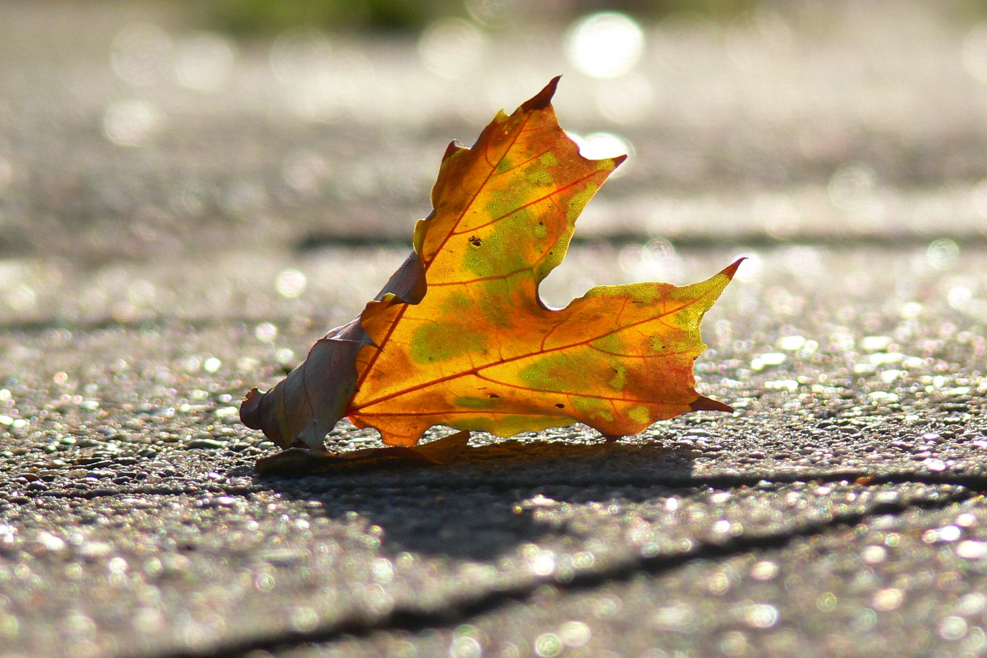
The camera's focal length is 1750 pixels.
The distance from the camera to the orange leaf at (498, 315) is 29cm.
